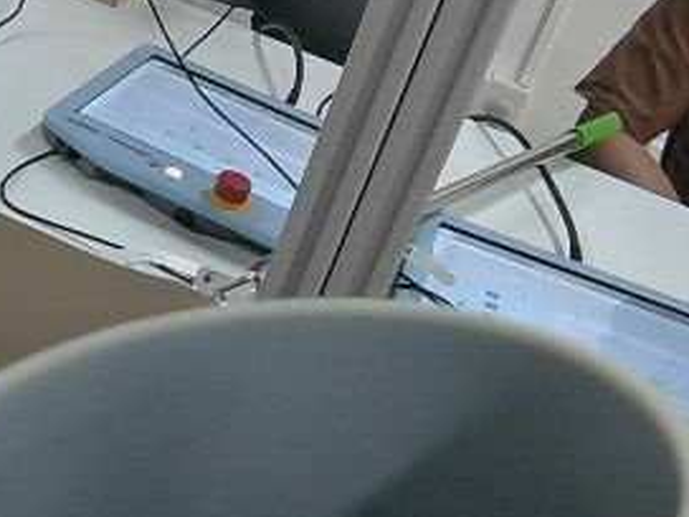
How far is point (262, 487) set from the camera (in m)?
0.153

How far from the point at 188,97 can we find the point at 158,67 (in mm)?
56

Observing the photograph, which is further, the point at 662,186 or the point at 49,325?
the point at 662,186

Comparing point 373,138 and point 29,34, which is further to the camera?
point 29,34

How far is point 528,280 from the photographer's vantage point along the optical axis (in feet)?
3.227

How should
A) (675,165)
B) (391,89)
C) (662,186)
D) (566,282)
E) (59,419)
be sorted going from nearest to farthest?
(59,419) → (391,89) → (566,282) → (662,186) → (675,165)

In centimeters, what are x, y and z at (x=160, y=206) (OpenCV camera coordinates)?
(-14.6, -4.1, 92.3)

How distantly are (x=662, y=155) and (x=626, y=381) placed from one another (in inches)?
64.32

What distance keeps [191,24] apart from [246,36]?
65 millimetres

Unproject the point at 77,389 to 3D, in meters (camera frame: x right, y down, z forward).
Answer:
(-0.032, 0.016, 0.140)

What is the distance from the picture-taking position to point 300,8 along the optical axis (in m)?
1.388

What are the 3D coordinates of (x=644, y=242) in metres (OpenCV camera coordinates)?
(0.292, -0.017, 1.190)

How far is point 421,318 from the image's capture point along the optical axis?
0.144m

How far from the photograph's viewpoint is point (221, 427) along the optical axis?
0.150 m

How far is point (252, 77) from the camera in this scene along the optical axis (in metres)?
1.216

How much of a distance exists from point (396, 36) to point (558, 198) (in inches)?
25.16

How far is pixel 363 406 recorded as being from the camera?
0.150m

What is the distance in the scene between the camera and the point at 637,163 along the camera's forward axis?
58.73 inches

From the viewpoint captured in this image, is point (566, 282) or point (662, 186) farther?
point (662, 186)

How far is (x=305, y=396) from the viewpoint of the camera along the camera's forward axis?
0.151m

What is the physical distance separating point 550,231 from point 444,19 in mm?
624

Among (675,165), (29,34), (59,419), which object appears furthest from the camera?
(675,165)
